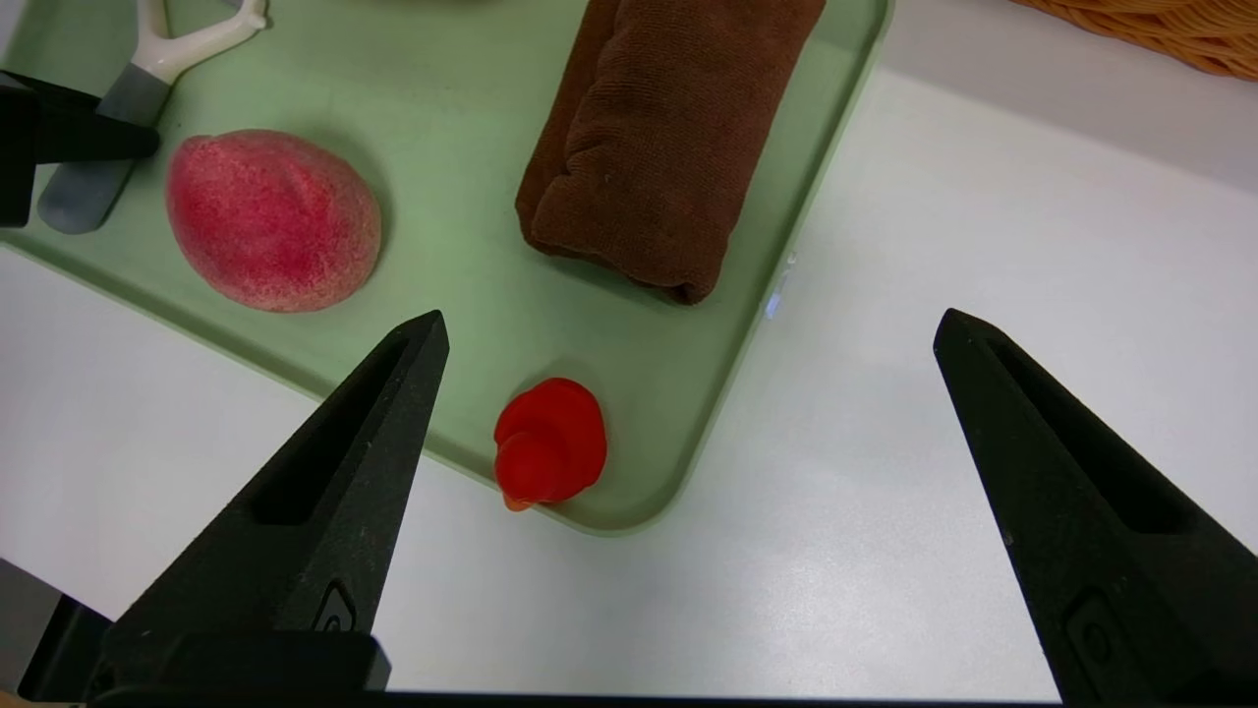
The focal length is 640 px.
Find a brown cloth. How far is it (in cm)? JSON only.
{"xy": [679, 70], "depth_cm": 21.3}
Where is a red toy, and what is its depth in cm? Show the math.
Pixel: (547, 434)
Edge pixels: (535, 387), (561, 501)
Apparent size = sqrt((561 - 535)^2 + (501 - 387)^2) = 117 px
Physical size ≈ 4.6 cm
Distance from the camera = focal length * physical size / apparent size = 640 * 4.6 / 117 = 25.2 cm
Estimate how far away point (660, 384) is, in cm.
26.9
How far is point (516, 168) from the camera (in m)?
0.28
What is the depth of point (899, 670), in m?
0.25
